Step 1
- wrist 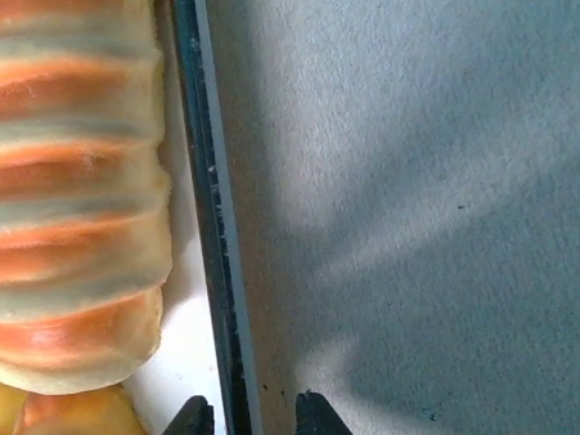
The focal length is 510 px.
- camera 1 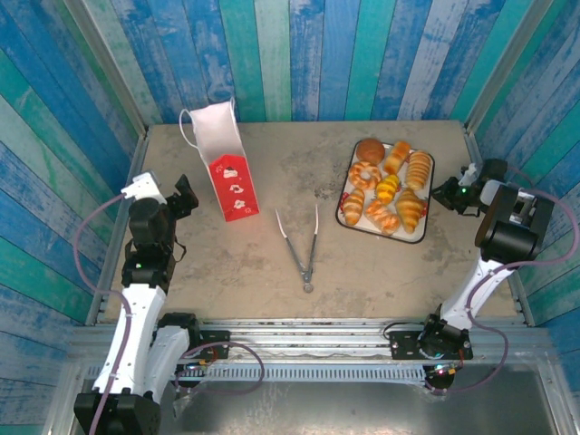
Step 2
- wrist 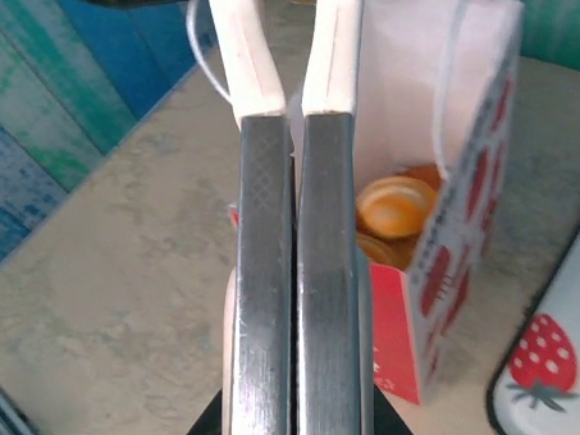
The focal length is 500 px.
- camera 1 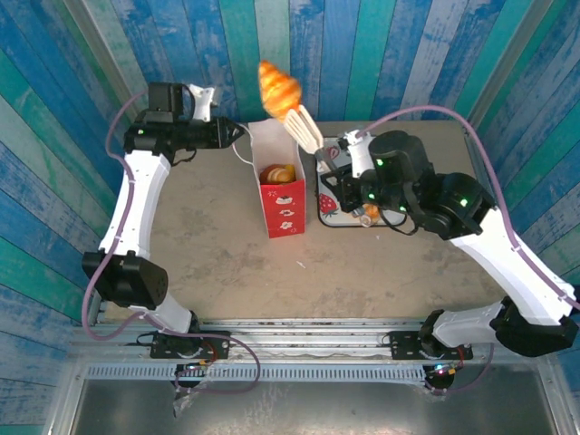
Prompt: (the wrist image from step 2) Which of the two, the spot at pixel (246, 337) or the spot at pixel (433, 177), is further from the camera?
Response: The spot at pixel (433, 177)

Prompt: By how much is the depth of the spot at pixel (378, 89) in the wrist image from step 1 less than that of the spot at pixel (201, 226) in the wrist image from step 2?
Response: 53.8 cm

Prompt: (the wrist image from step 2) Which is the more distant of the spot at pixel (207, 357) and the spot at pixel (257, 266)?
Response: The spot at pixel (207, 357)

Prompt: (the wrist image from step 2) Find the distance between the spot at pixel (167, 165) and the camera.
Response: Approximately 70.4 cm

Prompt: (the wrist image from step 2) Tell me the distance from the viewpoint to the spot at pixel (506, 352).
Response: Approximately 44.7 cm

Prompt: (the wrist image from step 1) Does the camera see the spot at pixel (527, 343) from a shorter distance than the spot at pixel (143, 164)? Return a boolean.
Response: True

